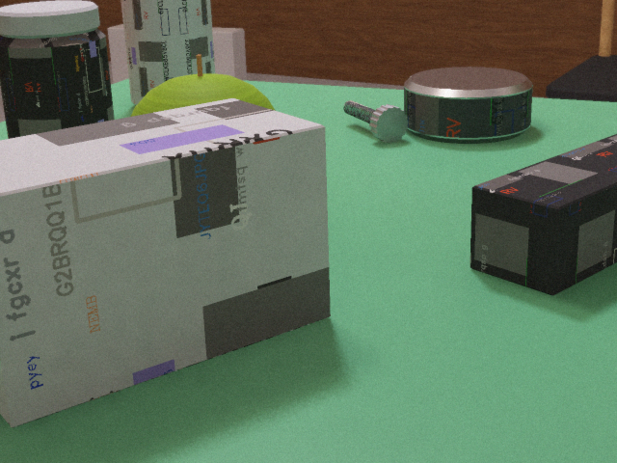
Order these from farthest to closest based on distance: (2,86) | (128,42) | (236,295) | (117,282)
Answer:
(128,42) → (2,86) → (236,295) → (117,282)

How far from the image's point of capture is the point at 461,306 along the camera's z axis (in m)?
0.38

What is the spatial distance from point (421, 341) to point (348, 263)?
0.08m

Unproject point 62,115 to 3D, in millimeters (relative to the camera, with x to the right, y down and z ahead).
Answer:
(-150, -71, 580)

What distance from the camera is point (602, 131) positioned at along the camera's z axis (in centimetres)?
62.8

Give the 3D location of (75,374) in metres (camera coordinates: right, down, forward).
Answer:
(-0.077, 0.048, 0.316)

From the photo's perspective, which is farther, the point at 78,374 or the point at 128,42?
the point at 128,42

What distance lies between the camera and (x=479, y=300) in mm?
388

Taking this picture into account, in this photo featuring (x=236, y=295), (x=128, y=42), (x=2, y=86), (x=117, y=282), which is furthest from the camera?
(x=128, y=42)

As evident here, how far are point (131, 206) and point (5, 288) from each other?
48 millimetres

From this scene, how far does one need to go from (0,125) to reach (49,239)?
0.44m

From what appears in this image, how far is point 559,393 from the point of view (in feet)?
1.04

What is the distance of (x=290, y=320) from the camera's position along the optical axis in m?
0.36

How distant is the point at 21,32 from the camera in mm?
564

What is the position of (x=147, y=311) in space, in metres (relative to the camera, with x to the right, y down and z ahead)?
(-0.055, 0.027, 0.326)

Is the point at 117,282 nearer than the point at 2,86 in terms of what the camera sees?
Yes

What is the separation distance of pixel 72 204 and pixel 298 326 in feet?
0.36

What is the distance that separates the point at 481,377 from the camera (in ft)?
1.08

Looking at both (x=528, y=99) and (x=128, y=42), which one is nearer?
(x=528, y=99)

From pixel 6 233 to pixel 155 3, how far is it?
0.43 m

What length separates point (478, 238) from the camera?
16.16 inches

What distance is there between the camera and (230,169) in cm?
33.0

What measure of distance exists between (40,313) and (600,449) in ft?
0.59
